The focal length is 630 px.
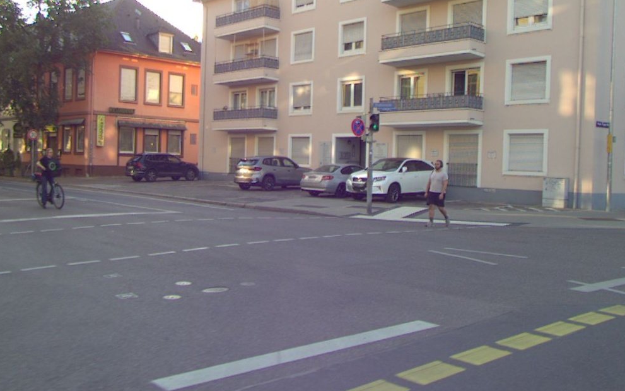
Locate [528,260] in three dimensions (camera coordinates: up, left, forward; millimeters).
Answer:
(-1005, -3492, 10751)

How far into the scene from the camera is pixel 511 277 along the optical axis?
353 inches

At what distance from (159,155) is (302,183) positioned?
13274 millimetres

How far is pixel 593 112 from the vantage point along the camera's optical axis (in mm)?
23302

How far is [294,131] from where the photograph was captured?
33504mm

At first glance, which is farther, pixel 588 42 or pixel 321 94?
pixel 321 94

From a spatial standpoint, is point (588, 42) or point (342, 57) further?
point (342, 57)

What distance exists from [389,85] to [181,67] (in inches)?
829

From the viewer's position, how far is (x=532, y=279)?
892cm

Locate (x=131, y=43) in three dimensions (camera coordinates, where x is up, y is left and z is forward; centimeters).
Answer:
(1029, 1277, 4262)

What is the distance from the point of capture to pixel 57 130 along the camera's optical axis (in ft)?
141

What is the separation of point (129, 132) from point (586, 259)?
38.3 m

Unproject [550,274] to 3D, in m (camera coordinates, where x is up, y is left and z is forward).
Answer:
(-1.06, -3.34, 9.35)

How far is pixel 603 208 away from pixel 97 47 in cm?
2915

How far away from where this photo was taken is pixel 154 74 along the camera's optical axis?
43586 millimetres

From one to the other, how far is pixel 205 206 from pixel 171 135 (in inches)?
1043

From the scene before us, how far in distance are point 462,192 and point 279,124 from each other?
11.5m

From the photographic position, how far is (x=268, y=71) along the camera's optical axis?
3358cm

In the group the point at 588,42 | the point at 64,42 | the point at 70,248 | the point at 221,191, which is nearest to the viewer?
the point at 70,248

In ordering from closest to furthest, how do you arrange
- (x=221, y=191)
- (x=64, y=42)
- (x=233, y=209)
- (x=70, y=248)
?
(x=70, y=248)
(x=233, y=209)
(x=221, y=191)
(x=64, y=42)

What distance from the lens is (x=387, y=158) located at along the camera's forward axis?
25.5 m

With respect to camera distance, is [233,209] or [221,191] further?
[221,191]

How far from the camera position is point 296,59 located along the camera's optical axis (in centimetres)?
3346
